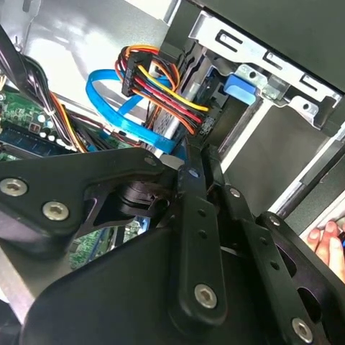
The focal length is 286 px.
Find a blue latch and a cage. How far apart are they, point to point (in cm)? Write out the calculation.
Blue latch: pixel (244, 86), depth ~ 14.5 cm
Cage: pixel (288, 93), depth ~ 15.3 cm
Difference in the image plane ~ 2.6 cm
Depth difference = 15.3 - 14.5 = 0.8 cm
Total distance = sqrt(difference in the image plane**2 + depth difference**2) = sqrt(2.6**2 + 0.8**2) = 2.7 cm
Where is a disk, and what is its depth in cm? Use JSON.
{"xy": [212, 108], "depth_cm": 15.2}
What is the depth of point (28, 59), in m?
0.22
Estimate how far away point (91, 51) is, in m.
0.28
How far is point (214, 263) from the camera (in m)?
0.08
